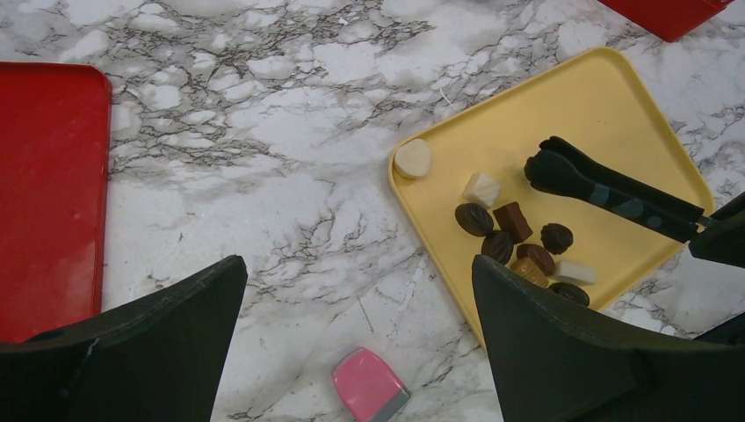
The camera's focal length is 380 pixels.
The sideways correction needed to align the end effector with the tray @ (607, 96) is 0.26 m to the right.
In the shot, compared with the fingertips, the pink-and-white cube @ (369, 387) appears lower.
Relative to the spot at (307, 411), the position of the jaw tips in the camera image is higher.
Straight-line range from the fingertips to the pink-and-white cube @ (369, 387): 0.17 m.
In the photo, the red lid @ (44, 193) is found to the left of the gripper.
